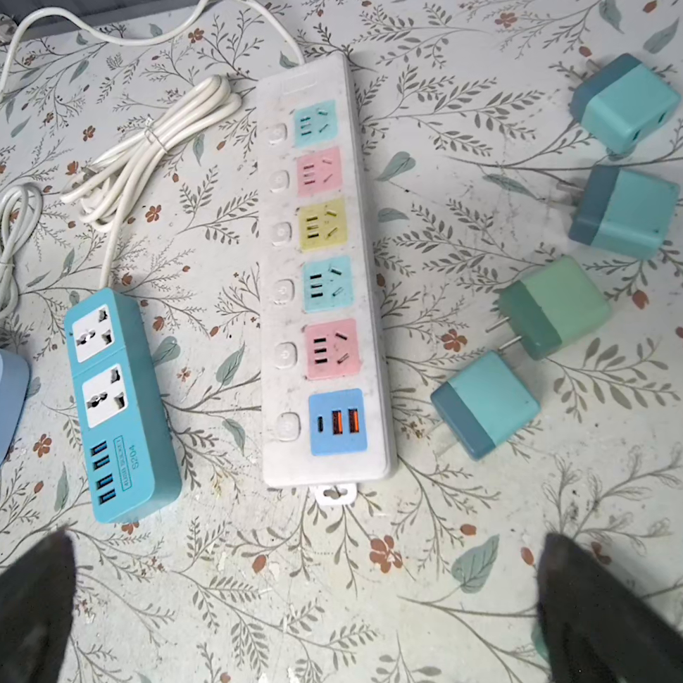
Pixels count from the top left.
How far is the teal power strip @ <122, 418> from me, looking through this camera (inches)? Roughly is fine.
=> The depth of the teal power strip @ <122, 418> is 13 inches.
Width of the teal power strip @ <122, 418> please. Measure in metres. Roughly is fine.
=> The teal power strip @ <122, 418> is approximately 0.06 metres in width.
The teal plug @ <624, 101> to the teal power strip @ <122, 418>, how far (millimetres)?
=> The real-world distance between the teal plug @ <624, 101> and the teal power strip @ <122, 418> is approximately 380 millimetres.
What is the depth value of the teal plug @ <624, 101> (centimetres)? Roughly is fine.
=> Seen from the camera, the teal plug @ <624, 101> lies at a depth of 29 centimetres.
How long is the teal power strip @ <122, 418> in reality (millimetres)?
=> From one end to the other, the teal power strip @ <122, 418> is roughly 160 millimetres.
